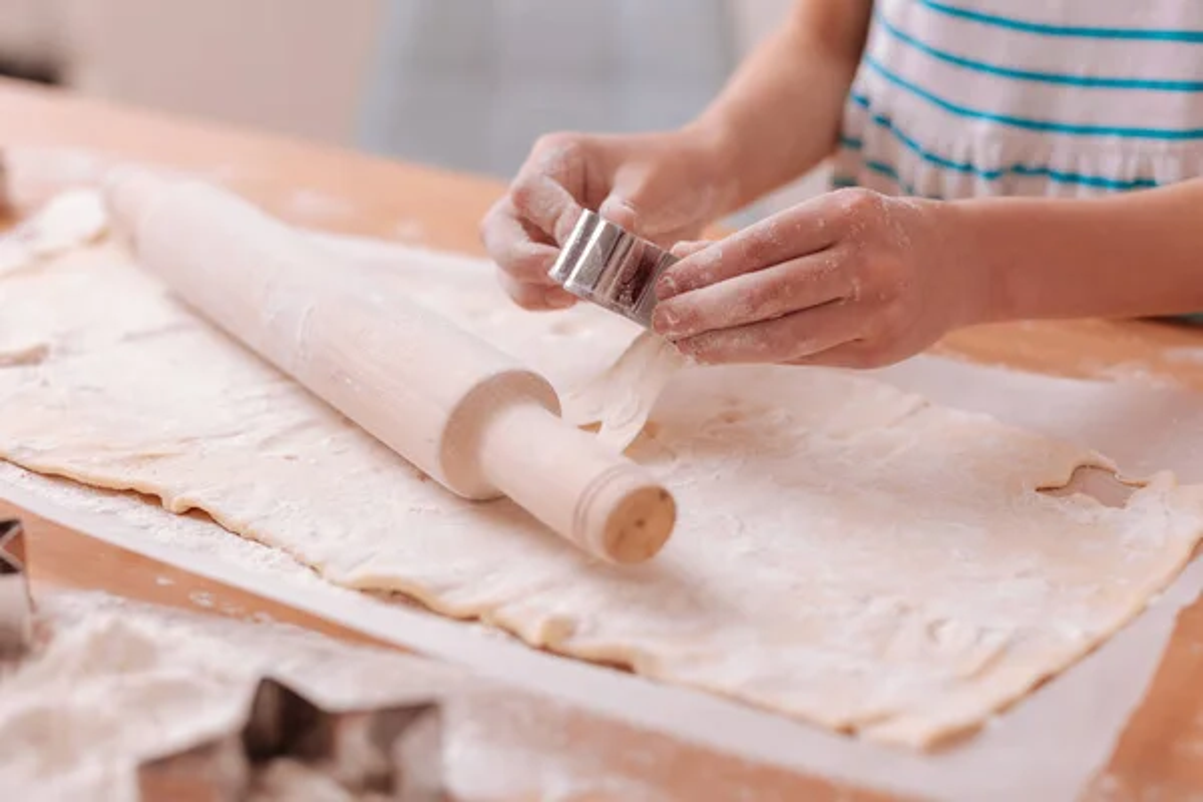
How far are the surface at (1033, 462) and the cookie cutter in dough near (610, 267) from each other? Between the surface at (1033, 462) and the cookie cutter in dough near (610, 267), the distance is 21.3 cm.
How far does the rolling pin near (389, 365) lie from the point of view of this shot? Along the camera's viewing axis, the rolling pin near (389, 365) is 90.6 cm out.
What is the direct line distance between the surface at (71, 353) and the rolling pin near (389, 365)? The vector from the surface at (71, 353) to the rolling pin near (389, 365) has a length of 20.1 cm.
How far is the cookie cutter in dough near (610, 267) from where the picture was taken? The depth at the cookie cutter in dough near (610, 267) is 87.6 cm.
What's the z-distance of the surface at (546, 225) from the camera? The distance from the camera to the surface at (546, 225) is 96.7 cm.
